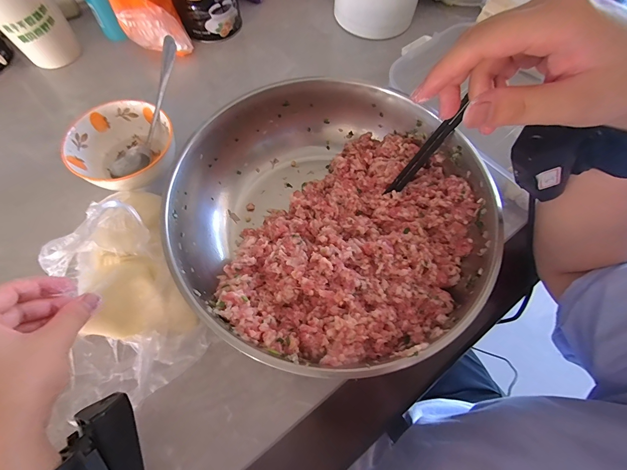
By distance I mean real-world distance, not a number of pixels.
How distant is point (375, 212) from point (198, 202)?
18.8cm

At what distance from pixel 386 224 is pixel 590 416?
216mm

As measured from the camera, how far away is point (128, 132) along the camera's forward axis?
1.238 ft

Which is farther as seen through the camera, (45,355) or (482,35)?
(45,355)

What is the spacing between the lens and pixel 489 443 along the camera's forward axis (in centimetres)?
24.0

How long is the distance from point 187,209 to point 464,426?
12.95 inches

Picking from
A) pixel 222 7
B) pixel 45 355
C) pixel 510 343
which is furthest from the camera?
pixel 510 343

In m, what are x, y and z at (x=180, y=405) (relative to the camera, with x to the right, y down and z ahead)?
(-0.121, 0.156, 0.280)

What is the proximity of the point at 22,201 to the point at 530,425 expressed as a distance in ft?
1.840

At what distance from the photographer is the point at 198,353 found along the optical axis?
11.70 inches

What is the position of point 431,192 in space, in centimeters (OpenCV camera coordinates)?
(12.6, -4.6, 33.0)

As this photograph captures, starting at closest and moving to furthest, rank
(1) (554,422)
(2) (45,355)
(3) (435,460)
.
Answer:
(2) (45,355), (1) (554,422), (3) (435,460)

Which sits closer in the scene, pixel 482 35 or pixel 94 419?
pixel 482 35

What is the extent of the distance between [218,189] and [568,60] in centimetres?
31.2

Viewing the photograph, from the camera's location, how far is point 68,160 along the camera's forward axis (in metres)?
0.322

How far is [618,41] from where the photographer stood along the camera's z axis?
0.458 ft

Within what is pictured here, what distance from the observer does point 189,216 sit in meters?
0.310

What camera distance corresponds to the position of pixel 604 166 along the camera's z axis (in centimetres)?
20.9

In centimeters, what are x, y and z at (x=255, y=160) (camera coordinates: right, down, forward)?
(-7.2, -9.3, 37.9)

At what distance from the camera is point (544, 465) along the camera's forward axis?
0.207m

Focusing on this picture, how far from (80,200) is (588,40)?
1.527ft

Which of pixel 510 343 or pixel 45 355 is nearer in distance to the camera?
pixel 45 355

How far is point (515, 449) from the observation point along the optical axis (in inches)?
8.81
